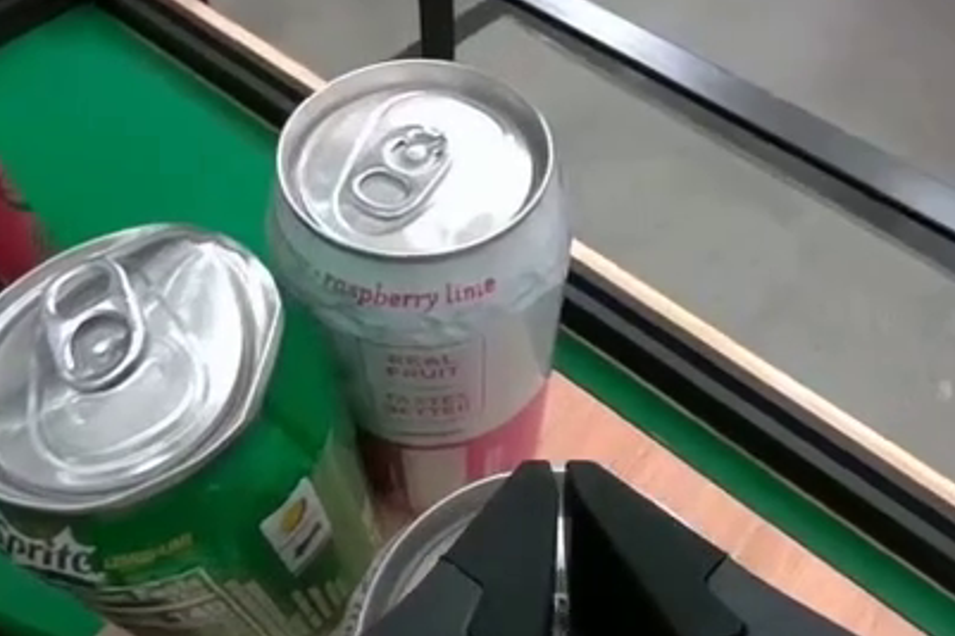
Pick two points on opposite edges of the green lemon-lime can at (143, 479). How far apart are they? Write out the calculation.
Actual span ≈ 5.0 cm
Opposite edges: (3, 554), (287, 404)
Apparent span = √((287 - 3)² + (554 - 404)²) = 321 px
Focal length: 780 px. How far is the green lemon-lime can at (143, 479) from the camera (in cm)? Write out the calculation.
Distance from the camera = focal length · actual span / apparent span = 780 · 5.0 / 321 = 12.1 cm
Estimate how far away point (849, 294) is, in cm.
140.0
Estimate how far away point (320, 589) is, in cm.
16.3
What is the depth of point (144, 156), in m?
0.381
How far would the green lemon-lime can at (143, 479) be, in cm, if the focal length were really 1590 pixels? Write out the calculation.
Distance from the camera = focal length · actual span / apparent span = 1590 · 5.0 / 321 = 24.8 cm
